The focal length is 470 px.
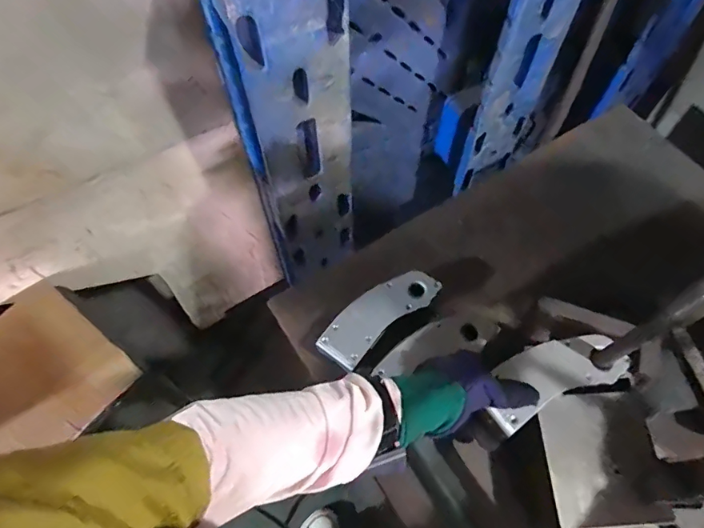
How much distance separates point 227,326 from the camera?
1338 millimetres

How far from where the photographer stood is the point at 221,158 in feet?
2.94

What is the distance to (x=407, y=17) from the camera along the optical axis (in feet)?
2.53

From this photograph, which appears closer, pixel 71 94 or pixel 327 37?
pixel 327 37

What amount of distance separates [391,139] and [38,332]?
744 mm

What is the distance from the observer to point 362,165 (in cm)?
105.2

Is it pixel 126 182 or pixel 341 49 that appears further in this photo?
pixel 126 182

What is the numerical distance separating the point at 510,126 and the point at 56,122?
78.7cm

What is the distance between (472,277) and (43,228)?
70.0cm

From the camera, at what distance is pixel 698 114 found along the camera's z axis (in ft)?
3.88

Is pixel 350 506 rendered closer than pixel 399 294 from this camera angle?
No

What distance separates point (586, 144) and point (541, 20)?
0.23 metres

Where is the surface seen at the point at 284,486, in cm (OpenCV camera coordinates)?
(-5.5, 18.5, 39.4)

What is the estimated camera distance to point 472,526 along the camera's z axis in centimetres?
50.8

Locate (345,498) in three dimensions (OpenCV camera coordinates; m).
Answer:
(-0.016, 0.637, 1.275)

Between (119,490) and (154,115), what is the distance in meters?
0.60

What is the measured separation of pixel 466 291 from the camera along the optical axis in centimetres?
70.3

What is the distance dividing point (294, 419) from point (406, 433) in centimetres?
11.8

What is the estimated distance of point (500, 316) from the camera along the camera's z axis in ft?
2.22

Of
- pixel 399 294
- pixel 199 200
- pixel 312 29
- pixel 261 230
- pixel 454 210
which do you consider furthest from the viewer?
pixel 261 230

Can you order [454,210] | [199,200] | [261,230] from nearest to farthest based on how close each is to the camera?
[454,210], [199,200], [261,230]

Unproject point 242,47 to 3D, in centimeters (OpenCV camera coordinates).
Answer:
(-12.2, -24.5, 54.1)

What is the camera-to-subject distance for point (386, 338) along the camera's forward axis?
61.8 centimetres
